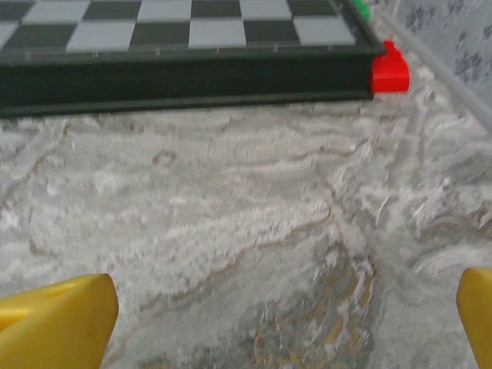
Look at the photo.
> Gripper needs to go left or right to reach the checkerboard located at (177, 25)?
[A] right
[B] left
[B]
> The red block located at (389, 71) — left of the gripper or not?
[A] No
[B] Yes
[A]
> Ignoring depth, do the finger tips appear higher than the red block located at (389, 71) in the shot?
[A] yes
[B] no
[B]
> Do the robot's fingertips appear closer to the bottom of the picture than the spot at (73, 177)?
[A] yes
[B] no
[A]
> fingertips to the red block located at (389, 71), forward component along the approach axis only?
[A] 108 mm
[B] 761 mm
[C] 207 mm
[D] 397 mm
[C]
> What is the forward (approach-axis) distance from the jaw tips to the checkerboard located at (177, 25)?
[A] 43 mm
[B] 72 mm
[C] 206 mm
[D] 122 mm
[C]
